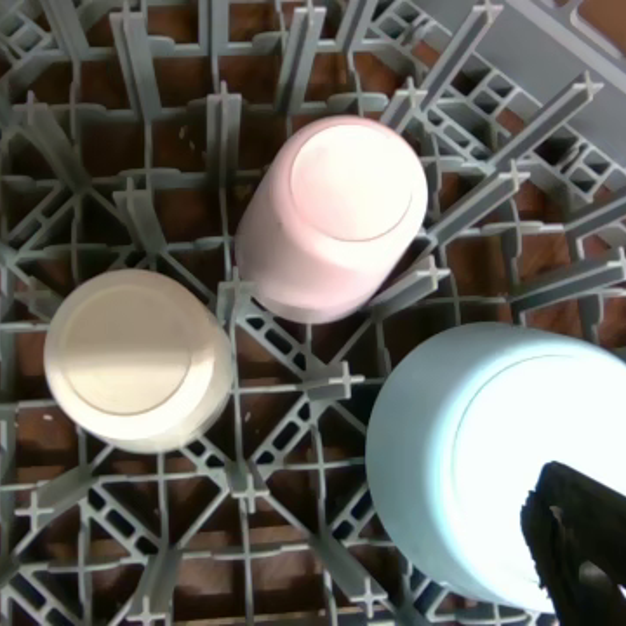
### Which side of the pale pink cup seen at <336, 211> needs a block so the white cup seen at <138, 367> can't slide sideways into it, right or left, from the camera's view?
left

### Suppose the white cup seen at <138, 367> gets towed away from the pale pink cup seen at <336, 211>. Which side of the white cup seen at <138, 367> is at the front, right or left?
left

